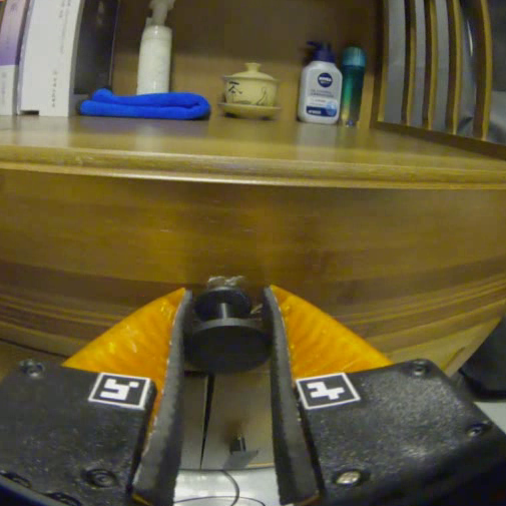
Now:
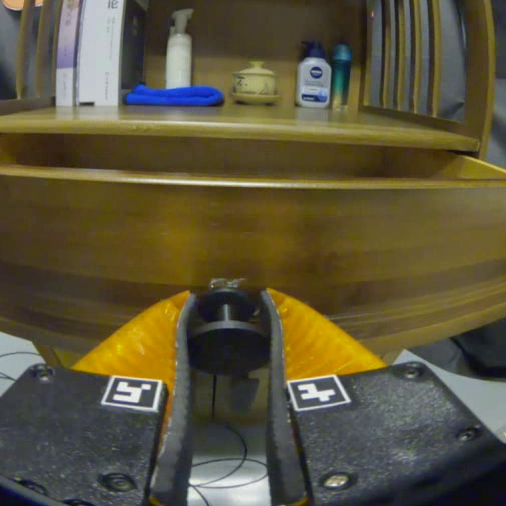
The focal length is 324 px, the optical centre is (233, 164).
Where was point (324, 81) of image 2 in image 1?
[334, 91]
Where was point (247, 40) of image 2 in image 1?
[242, 39]
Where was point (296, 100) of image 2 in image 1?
[299, 114]
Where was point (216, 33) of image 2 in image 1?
[204, 29]
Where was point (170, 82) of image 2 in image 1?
[142, 86]
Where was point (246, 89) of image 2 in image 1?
[240, 98]
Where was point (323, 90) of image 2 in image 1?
[332, 102]
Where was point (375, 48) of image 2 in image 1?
[395, 53]
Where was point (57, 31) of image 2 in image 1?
[0, 18]
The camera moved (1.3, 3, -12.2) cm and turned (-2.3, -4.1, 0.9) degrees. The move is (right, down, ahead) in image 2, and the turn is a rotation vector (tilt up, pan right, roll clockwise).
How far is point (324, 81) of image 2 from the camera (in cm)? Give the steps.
Same point in image 1: (334, 91)
Lens distortion: too large to triangulate
Estimated depth ≈ 55.8 cm
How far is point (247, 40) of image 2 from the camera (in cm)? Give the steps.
Same point in image 1: (242, 39)
Lens distortion: too large to triangulate
Estimated depth ≈ 56.6 cm
